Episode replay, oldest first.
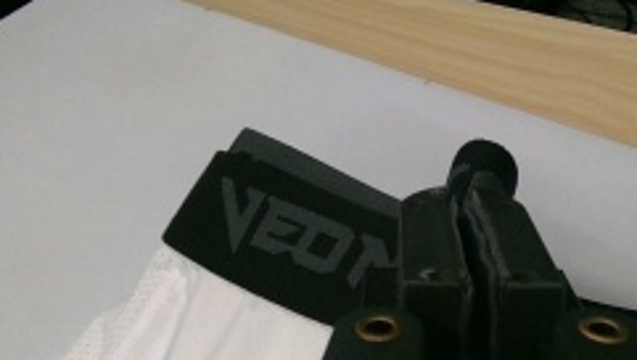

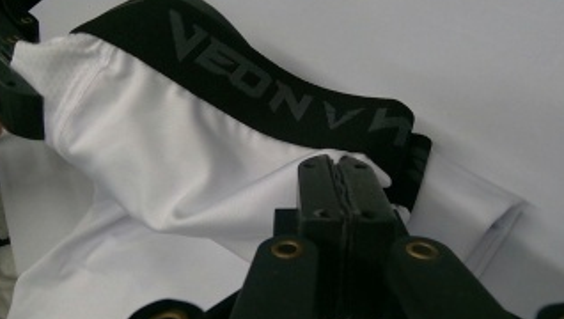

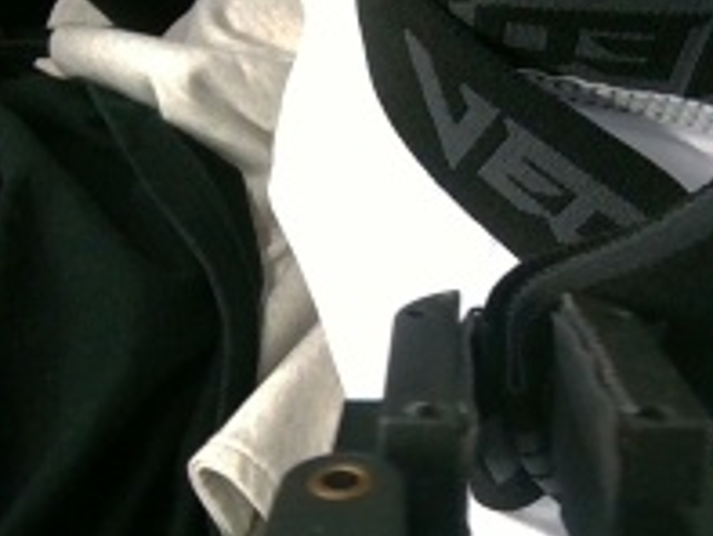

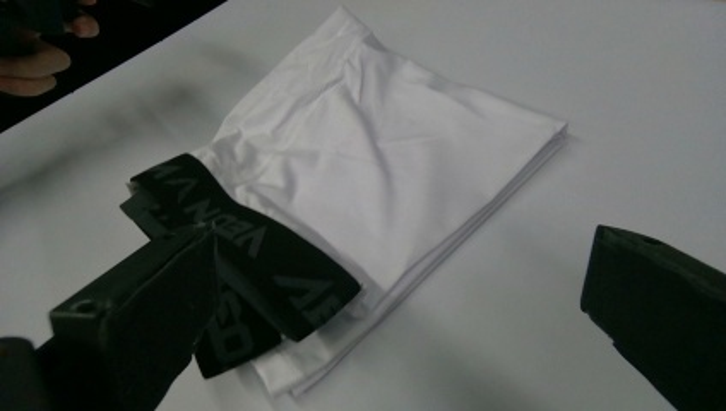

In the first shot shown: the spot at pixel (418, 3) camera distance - 0.377 m
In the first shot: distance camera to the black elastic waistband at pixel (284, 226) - 0.172 m
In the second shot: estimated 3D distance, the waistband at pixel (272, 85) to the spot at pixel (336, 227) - 0.097 m
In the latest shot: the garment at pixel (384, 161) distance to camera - 0.239 m
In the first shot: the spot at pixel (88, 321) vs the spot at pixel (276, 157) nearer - the spot at pixel (276, 157)
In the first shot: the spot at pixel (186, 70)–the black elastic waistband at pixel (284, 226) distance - 0.219 m
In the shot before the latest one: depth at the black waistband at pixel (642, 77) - 0.134 m
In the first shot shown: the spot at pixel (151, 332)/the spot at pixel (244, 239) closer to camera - the spot at pixel (244, 239)
